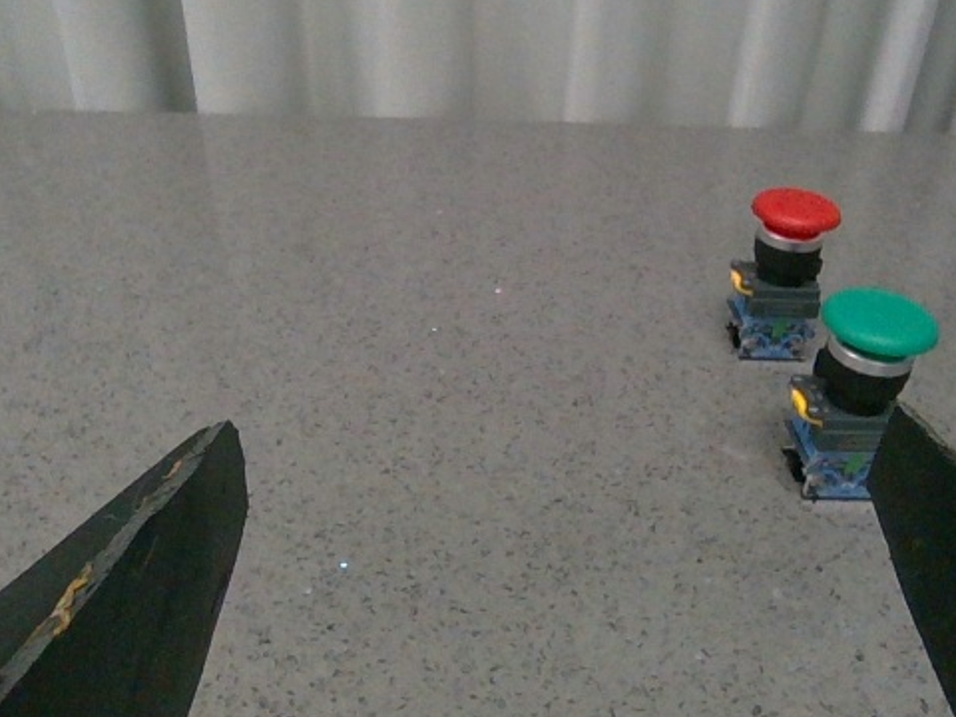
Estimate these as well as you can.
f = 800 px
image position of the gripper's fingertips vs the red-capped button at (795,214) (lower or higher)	lower
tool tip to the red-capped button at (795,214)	0.285 meters
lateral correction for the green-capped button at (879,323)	right
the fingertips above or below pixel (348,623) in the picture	above
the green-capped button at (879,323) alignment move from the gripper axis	right by 0.129 meters, down by 0.083 meters
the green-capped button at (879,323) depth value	0.271 meters
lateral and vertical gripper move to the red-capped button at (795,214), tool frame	right by 0.132 meters, down by 0.085 meters
